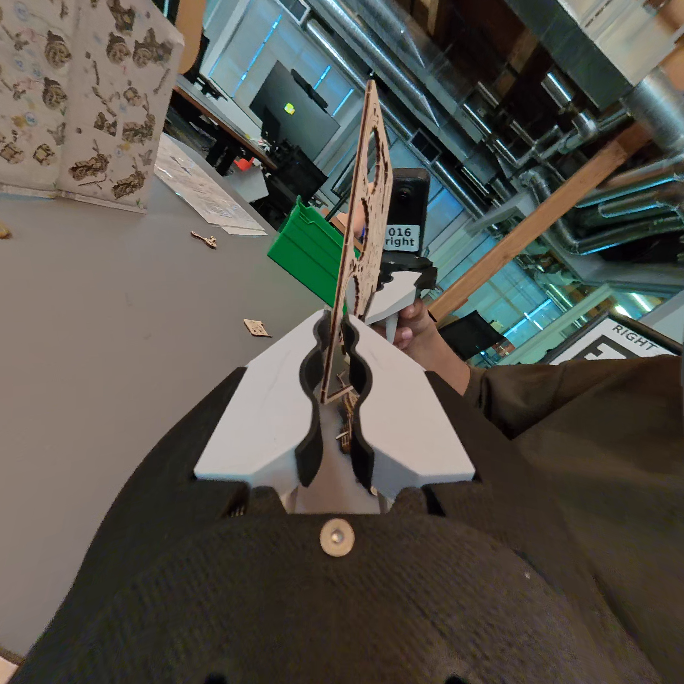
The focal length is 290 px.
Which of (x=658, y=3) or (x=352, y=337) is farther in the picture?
(x=658, y=3)

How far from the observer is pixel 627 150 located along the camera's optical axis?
2.270 metres

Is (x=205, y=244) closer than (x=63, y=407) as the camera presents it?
No

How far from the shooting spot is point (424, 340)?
0.388m

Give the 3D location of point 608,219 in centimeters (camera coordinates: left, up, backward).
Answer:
(-275.5, 126.2, -296.9)

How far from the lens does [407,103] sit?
4616 mm

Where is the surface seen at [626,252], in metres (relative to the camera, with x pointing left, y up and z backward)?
(-3.300, 1.034, -3.325)

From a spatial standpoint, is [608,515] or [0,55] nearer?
[0,55]

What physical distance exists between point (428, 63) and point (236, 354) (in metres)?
5.207

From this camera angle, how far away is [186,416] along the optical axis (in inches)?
3.05

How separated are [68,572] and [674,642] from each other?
13.13 inches

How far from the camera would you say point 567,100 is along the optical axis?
219.0cm

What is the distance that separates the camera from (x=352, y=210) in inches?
5.67

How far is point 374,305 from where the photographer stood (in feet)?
0.676

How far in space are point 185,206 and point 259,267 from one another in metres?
0.129

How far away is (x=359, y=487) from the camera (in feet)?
0.815

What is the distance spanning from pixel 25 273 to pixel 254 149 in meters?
2.916
